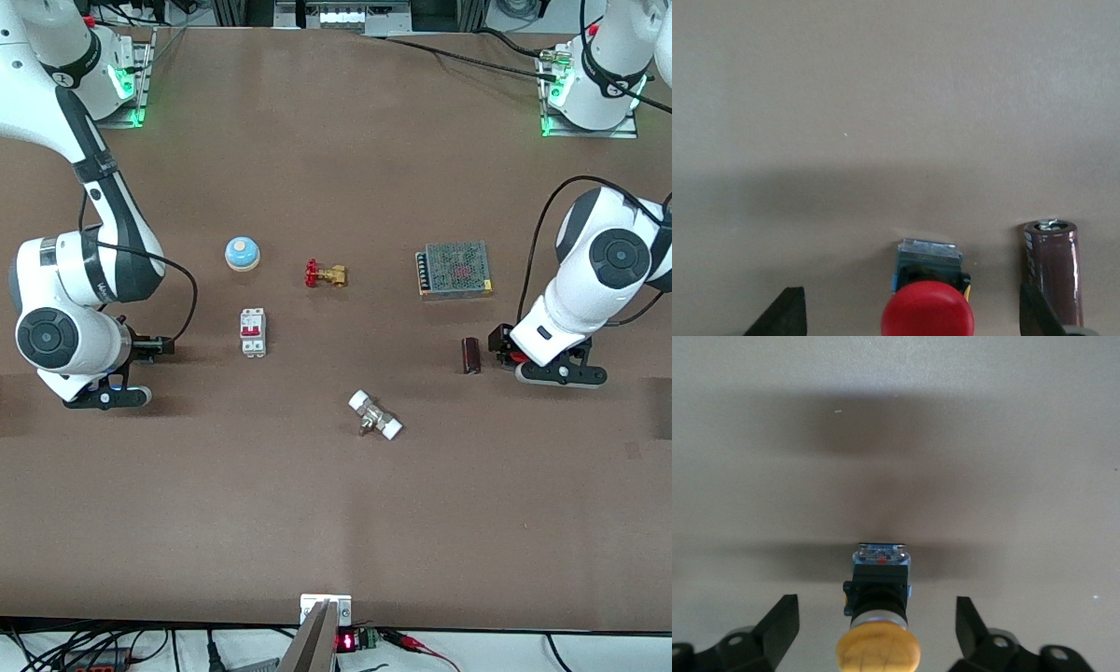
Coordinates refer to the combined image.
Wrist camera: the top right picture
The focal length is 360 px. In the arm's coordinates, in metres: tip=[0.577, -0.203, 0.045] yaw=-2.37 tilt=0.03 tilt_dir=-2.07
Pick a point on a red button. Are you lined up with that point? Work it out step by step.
Red button: at (926, 325)
Spot straight below the gripper: (914, 293)
Offset right in the image ≈ 0.005 m
Offset up in the image ≈ -0.009 m
Image right, in the arm's axes = (cos(yaw), sin(yaw)) = (cos(-2.37), sin(-2.37)) = (-0.717, -0.697)
Image up, in the arm's axes = (-sin(yaw), cos(yaw)) = (0.697, -0.717)
Move = offset right * image right + offset up * image up = 0.005 * (-0.717, -0.697) + (-0.009) * (0.697, -0.717) = (-0.010, 0.003) m
New position = tip + move = (0.577, -0.203) + (-0.010, 0.003) = (0.567, -0.200) m
Length of the move = sqrt((-0.010)^2 + 0.003^2) = 0.010 m
Lined up (within 0.02 m)? 0.010 < 0.02, so yes
